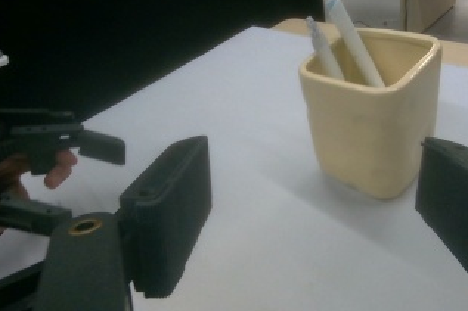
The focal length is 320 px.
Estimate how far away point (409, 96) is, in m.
0.203
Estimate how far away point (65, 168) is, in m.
0.272
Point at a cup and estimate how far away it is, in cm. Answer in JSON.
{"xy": [371, 108], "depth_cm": 20.2}
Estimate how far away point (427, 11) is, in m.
1.792
